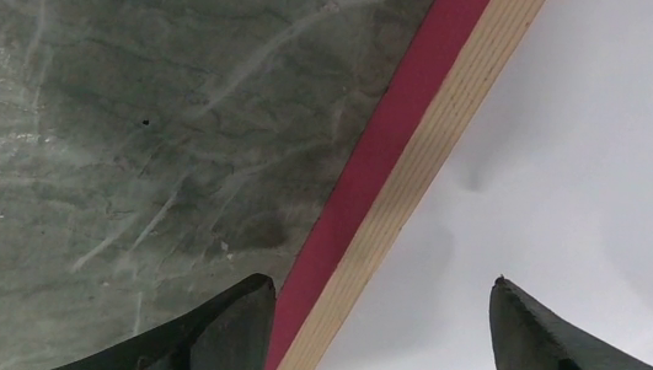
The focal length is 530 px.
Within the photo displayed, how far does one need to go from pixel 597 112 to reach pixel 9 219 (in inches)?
7.03

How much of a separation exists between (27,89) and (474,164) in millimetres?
123

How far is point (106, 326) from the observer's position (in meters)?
0.17

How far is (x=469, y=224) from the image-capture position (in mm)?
191

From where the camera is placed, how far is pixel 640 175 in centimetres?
21.1

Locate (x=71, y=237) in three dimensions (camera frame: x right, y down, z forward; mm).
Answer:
(-64, 14, 144)

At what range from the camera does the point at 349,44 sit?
135mm

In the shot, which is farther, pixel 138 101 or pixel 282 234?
pixel 282 234

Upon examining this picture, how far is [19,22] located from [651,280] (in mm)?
298

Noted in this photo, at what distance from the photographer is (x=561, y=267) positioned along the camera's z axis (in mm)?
232

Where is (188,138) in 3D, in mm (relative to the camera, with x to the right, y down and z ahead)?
(-33, -11, 137)

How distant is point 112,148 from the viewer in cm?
13.3

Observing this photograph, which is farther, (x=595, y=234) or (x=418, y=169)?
(x=595, y=234)

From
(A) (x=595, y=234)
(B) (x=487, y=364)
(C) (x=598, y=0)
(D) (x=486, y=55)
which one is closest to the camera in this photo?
(D) (x=486, y=55)

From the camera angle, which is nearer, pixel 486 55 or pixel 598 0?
pixel 486 55

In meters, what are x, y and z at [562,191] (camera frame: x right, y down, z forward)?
(0.093, 0.002, 0.199)

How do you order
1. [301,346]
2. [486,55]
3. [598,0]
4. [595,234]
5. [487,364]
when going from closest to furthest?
[486,55], [598,0], [301,346], [595,234], [487,364]

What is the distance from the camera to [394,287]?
199 millimetres

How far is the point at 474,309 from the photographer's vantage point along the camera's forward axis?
226 mm

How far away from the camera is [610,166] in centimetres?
20.1

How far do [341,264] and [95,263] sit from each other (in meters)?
0.07

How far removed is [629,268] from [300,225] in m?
0.19
